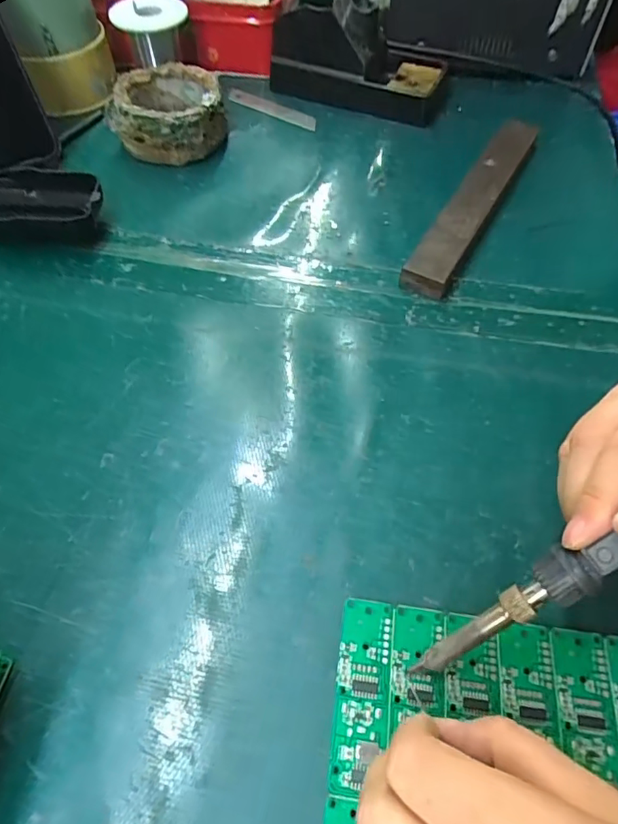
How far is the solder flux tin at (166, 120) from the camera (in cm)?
42.8
